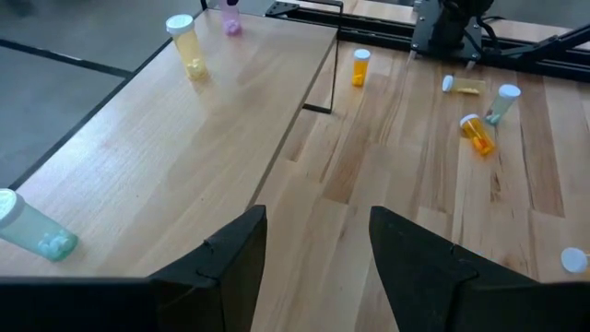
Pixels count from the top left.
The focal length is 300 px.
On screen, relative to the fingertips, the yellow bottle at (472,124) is higher.
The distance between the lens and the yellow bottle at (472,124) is 0.448 m.
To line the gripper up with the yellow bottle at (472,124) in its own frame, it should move 0.254 m to the right and 0.036 m down.
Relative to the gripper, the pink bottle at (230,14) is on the left.
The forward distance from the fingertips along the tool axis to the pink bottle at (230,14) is 0.318 m.
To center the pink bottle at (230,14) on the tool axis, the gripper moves 0.094 m to the left and 0.110 m up.
